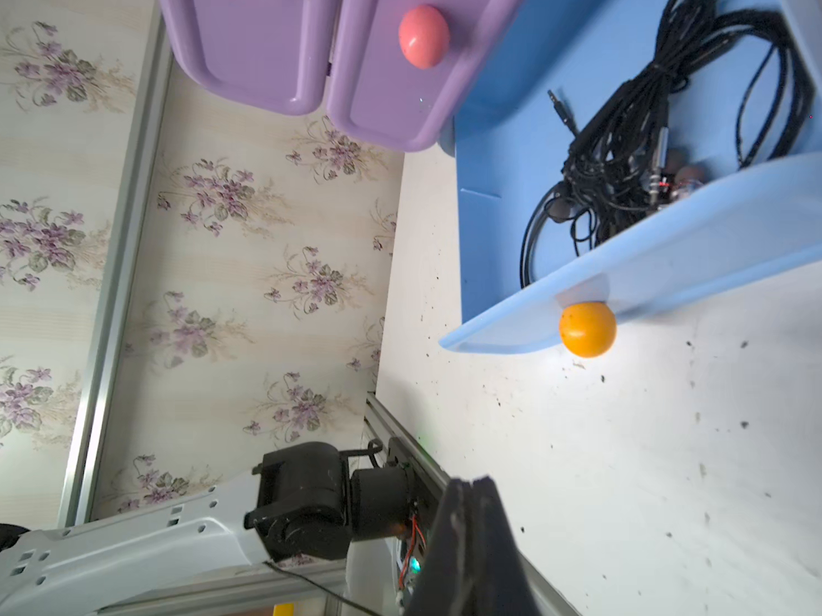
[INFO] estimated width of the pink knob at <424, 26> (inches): 0.9
